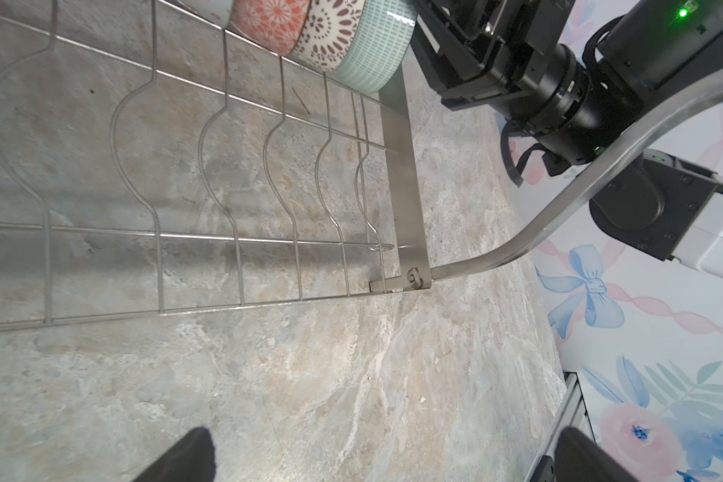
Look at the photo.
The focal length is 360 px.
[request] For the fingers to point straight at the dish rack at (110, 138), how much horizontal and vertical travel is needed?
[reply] left 15.2 centimeters, up 4.8 centimeters
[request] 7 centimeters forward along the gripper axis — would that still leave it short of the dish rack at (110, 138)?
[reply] yes
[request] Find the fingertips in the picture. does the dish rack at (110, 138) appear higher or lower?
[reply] higher
